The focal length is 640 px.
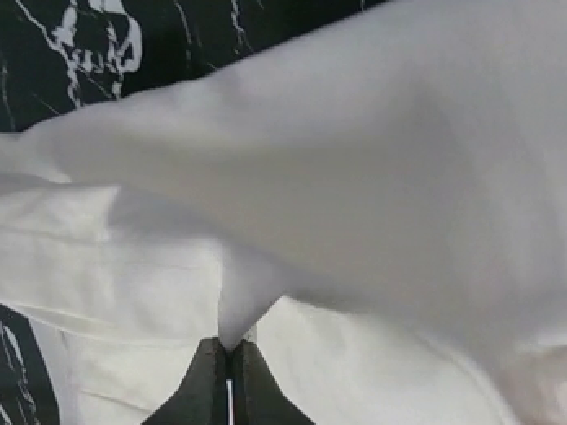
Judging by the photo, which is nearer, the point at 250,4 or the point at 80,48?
the point at 250,4

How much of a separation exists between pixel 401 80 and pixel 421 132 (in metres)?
0.015

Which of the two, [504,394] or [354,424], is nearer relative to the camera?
[504,394]

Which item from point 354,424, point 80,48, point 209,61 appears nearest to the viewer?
point 354,424

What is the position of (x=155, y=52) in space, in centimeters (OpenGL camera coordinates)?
(-4.8, 5.9, -24.0)

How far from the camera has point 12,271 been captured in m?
0.202

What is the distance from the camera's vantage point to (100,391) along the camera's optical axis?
308 mm

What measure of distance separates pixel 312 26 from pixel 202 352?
0.111 m

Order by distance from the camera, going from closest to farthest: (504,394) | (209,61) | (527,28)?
(527,28) < (504,394) < (209,61)

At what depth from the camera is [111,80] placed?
0.849 ft

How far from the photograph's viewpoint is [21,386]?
0.394 metres

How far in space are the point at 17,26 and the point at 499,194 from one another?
0.224 metres

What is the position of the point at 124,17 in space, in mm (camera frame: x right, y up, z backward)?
(-60, 73, -244)

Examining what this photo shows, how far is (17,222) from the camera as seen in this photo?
0.197 meters

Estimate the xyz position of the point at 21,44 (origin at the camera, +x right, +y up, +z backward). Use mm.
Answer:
(-118, 75, -286)

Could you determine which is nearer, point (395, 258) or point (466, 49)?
point (466, 49)

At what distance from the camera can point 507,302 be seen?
17.6 centimetres

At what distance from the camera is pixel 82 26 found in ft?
0.853

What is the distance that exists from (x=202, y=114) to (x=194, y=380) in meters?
0.117

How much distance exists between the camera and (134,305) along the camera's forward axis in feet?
0.574

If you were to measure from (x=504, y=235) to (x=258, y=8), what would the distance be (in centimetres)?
10.3

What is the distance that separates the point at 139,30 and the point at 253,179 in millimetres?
78

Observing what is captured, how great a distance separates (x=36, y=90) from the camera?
0.955 ft
